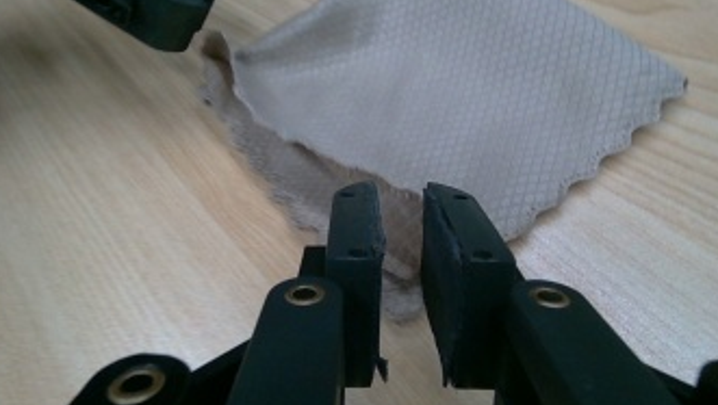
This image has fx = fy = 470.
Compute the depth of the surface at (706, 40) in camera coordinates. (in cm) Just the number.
16
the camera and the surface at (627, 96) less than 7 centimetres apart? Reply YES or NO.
NO.
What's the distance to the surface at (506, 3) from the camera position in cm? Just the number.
18
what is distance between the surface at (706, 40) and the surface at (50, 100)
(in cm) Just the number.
26
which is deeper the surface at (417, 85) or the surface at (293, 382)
surface at (417, 85)
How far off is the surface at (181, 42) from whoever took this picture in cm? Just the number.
16
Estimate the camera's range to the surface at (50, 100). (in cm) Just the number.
20
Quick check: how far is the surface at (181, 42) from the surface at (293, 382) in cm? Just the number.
14
